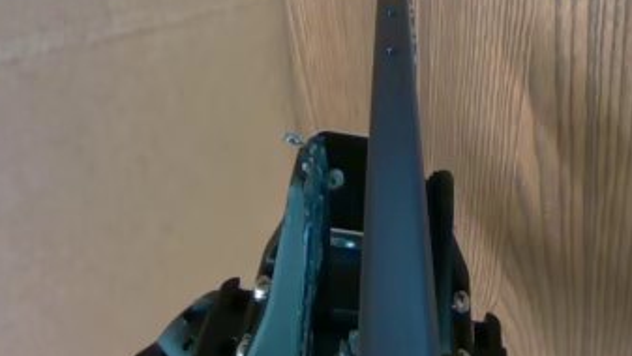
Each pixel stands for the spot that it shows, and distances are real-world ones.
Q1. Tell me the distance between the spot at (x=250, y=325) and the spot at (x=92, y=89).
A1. approx. 12.9 inches

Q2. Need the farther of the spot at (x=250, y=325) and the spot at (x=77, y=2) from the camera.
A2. the spot at (x=77, y=2)

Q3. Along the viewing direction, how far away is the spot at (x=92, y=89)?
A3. approx. 18.9 inches

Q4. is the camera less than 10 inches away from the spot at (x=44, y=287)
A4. no

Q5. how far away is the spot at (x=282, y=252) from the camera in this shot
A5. approx. 7.6 inches

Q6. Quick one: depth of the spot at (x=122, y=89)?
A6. approx. 19.4 inches

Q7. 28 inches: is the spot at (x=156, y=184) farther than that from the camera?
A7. no

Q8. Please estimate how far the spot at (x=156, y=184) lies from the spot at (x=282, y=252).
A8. approx. 14.8 inches

